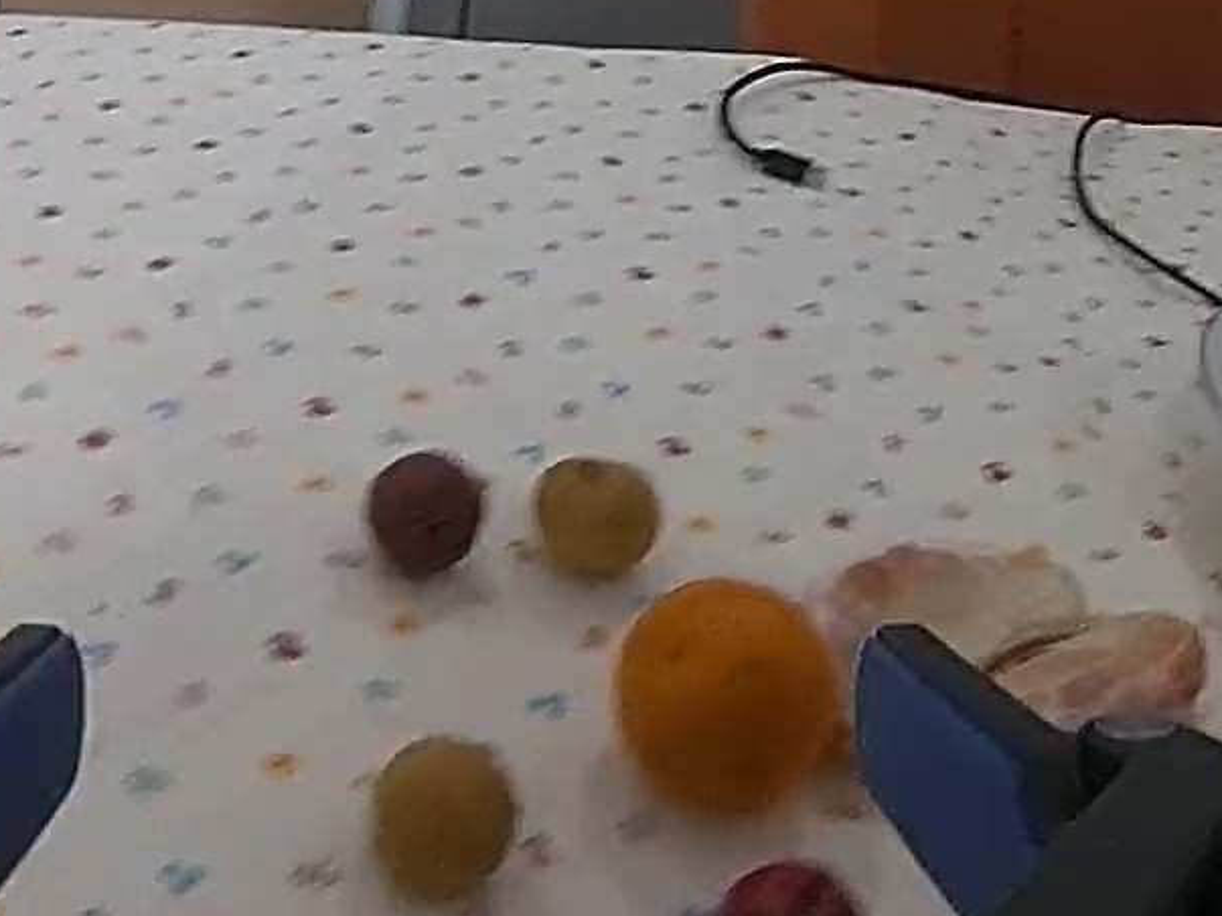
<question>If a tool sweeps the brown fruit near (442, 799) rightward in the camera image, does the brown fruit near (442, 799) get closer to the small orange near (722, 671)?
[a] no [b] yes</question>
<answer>[b] yes</answer>
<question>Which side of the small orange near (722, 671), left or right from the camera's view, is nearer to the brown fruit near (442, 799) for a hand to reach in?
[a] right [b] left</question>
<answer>[b] left</answer>
